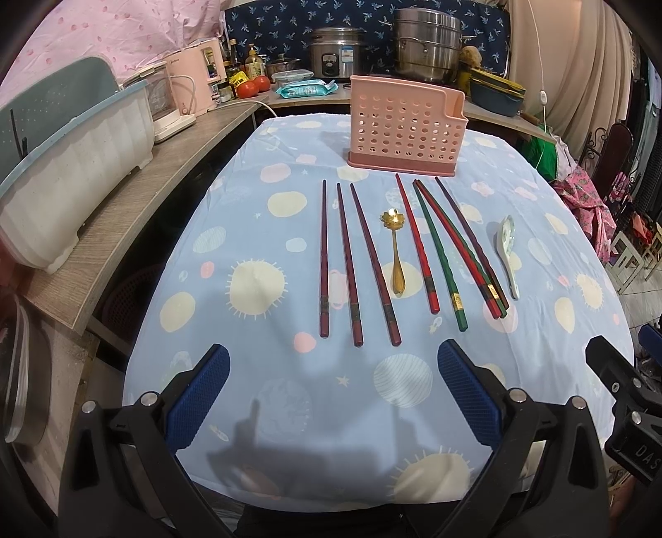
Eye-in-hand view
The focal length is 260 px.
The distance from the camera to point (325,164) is 39.2 centimetres.
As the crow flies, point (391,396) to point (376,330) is 6.0 centimetres.
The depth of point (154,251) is 58.2 centimetres.
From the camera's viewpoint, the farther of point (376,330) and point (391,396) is point (376,330).
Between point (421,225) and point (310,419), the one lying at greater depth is point (421,225).
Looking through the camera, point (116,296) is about 43.2 centimetres away.
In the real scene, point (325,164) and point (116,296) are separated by 54.4 centimetres, point to point.
